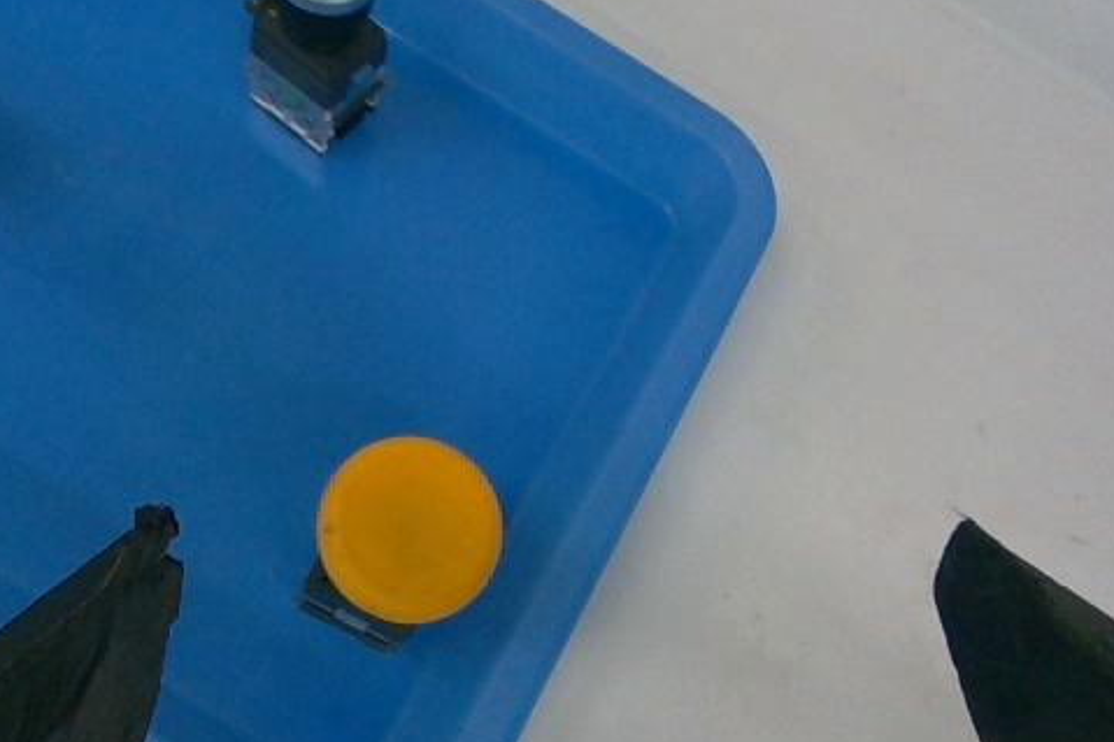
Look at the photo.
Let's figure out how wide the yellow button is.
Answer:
about 37 mm
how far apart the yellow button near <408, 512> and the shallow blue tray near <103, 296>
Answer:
about 132 mm
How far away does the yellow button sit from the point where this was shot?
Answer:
about 187 mm
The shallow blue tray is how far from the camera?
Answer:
about 267 mm
